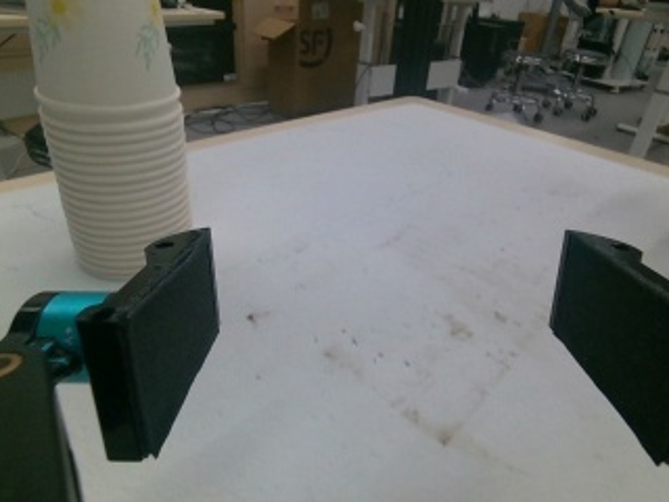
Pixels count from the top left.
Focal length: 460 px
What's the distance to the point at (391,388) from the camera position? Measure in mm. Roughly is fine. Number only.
218
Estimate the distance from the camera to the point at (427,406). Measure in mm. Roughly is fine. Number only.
210
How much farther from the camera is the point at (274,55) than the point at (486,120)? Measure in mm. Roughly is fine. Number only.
1890
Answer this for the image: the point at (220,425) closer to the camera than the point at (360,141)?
yes
